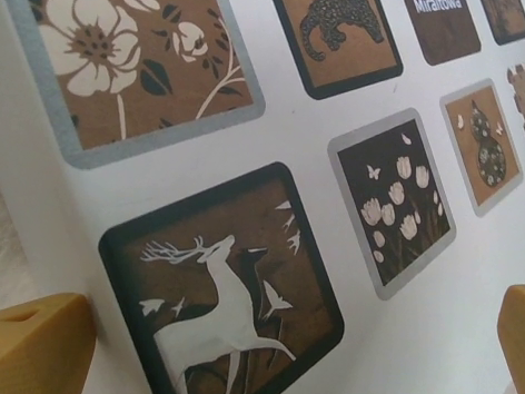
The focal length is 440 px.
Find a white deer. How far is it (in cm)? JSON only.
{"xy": [190, 342], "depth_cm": 8.6}
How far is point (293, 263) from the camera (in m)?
0.104
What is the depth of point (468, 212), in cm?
15.5
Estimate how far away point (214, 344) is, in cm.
8.9
